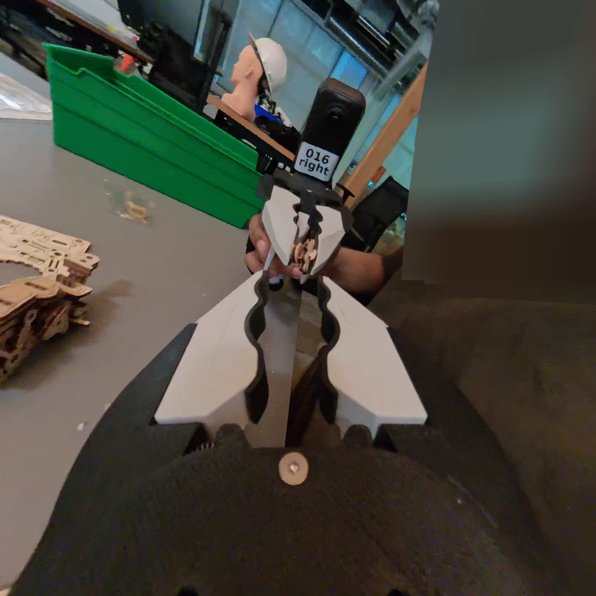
the small bag at [135, 209] distance from lens = 31 centimetres.
point-to-point distance the model at [38, 309]–the small bag at [135, 209] = 22 centimetres.
range the spot at pixel [381, 45] to the spot at pixel [305, 412] = 602 centimetres.
